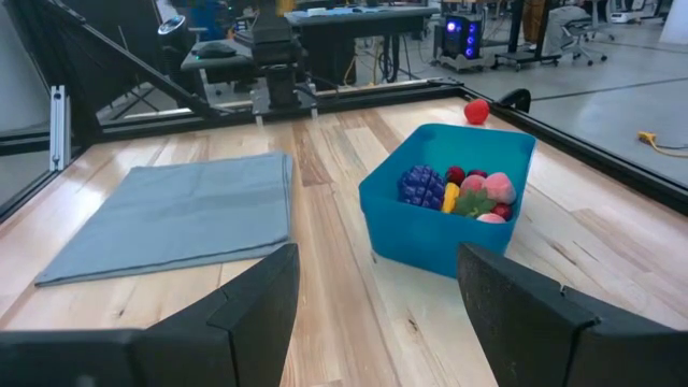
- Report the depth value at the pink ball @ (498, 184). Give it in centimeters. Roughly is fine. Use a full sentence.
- The depth of the pink ball @ (498, 184) is 34cm.
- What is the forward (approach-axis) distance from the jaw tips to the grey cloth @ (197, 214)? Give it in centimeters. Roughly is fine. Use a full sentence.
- The along-axis distance from the fingertips to the grey cloth @ (197, 214) works out to 27cm.
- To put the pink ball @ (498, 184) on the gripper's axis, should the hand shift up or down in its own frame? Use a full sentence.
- In the gripper's frame, pointing straight at the pink ball @ (498, 184) requires the gripper to move down.
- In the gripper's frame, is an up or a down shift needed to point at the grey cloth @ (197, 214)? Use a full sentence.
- For pointing at the grey cloth @ (197, 214), the required vertical shift in the gripper's frame is down.
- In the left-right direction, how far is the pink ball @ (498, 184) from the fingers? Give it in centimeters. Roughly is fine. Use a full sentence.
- The lateral shift required before the jaws line up with the pink ball @ (498, 184) is 14cm right.
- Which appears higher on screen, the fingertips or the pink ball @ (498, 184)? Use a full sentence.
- In the 2D image, the pink ball @ (498, 184) appears higher than the fingertips.
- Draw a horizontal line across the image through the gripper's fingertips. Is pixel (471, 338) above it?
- No.
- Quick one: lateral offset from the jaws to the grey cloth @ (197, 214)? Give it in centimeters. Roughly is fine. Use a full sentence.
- The side offset from the fingertips to the grey cloth @ (197, 214) works out to 18cm left.
